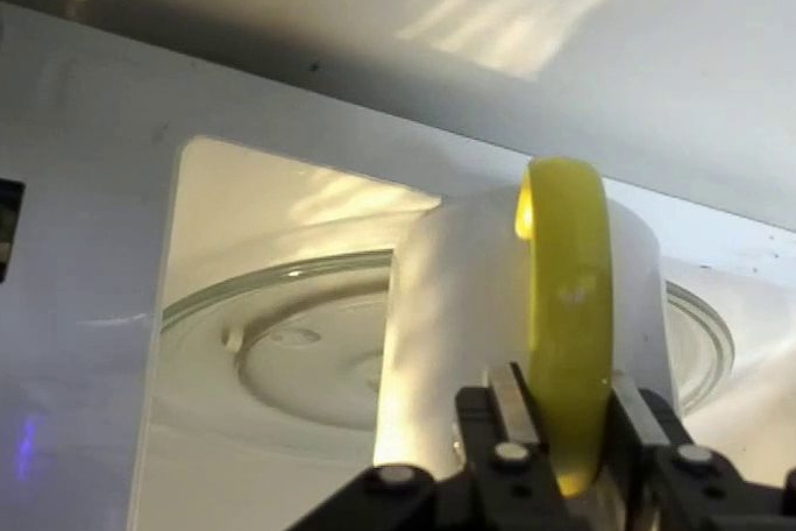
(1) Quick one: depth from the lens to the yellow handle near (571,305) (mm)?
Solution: Approx. 158 mm.
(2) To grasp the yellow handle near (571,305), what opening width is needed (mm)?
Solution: Approx. 17 mm.
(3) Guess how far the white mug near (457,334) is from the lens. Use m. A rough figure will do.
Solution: Approx. 0.18 m.
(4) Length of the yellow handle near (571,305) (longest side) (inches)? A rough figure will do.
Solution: Approx. 3 in.
